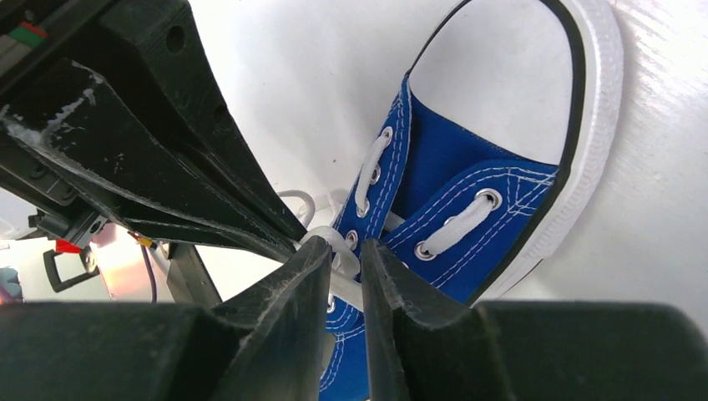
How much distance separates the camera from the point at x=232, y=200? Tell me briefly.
That's 14.1 centimeters.
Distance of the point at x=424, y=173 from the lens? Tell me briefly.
Estimated at 14.7 centimeters.
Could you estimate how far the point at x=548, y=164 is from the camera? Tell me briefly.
About 12.3 centimeters.
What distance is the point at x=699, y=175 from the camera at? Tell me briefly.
The point at x=699, y=175 sits about 12.0 centimeters away.
